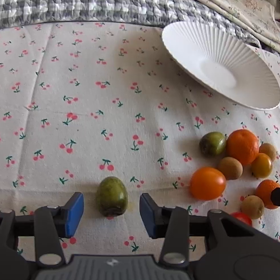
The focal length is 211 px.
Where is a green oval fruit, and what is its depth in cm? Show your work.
Location: (112, 196)
Endpoints: (108, 176), (114, 216)
Size in the image = sqrt((114 - 108)^2 + (216 - 176)^2) = 40 px
True size: about 3.3 cm
Distance from the camera = focal length * true size / size in the image = 211 * 3.3 / 40 = 17.4 cm
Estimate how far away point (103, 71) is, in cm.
27.4
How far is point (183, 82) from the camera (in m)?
0.28
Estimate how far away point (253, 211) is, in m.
0.17
